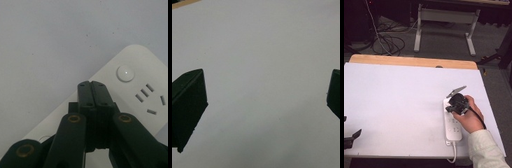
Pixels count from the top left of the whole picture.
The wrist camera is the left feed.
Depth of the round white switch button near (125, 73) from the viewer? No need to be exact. Maybe 13 centimetres.
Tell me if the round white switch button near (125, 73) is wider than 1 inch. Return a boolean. false
